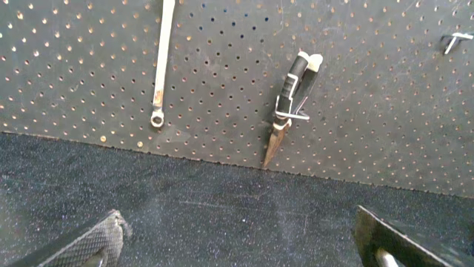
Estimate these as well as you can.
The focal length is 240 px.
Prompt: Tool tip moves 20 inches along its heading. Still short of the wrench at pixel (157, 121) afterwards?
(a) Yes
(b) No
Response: (b)

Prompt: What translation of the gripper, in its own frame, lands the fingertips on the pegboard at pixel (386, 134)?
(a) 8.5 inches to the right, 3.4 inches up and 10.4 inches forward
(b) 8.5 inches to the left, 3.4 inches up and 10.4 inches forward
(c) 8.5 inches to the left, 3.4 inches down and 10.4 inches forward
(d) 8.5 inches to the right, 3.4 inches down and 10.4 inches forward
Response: (d)

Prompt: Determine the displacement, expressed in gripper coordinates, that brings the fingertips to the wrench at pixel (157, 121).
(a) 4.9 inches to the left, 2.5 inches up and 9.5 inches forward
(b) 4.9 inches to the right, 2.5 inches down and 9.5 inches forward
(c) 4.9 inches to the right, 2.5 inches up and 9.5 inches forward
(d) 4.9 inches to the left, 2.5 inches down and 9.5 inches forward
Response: (d)

